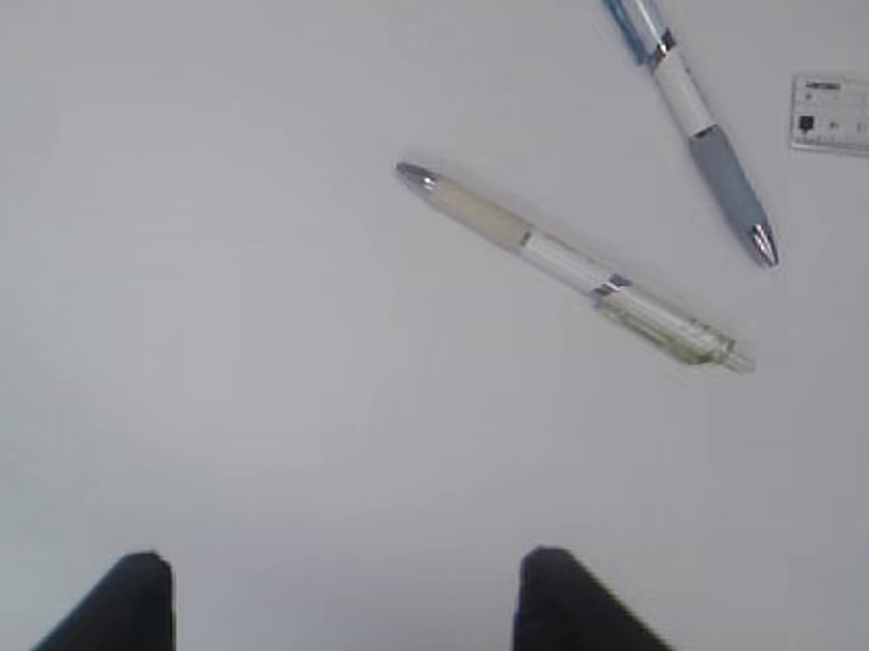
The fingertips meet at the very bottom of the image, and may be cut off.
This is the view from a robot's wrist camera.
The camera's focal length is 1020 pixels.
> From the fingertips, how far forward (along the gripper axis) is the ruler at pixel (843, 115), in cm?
29.4 centimetres
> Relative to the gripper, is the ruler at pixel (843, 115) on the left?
no
